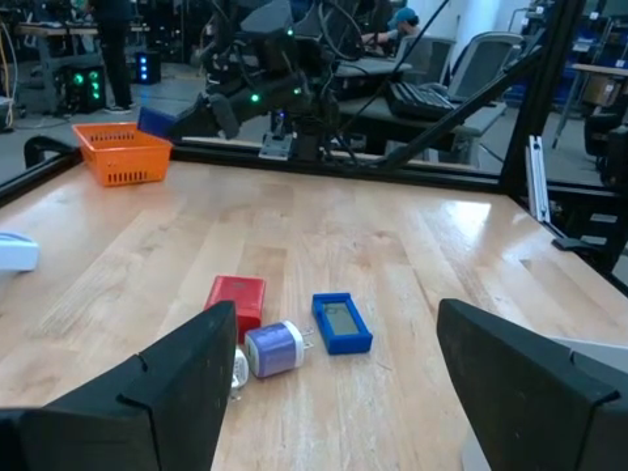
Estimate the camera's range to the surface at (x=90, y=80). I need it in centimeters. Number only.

415.1

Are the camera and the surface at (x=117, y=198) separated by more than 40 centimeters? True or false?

True

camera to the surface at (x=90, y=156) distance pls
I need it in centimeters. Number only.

58.6

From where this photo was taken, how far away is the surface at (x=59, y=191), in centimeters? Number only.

55.8

